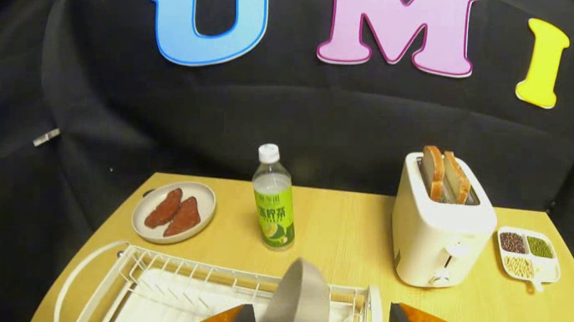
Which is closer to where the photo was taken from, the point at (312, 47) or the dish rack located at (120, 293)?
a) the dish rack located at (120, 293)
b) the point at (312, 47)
a
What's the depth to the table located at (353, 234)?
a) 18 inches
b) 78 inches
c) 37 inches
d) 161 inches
a
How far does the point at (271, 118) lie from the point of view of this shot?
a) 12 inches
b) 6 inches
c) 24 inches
c
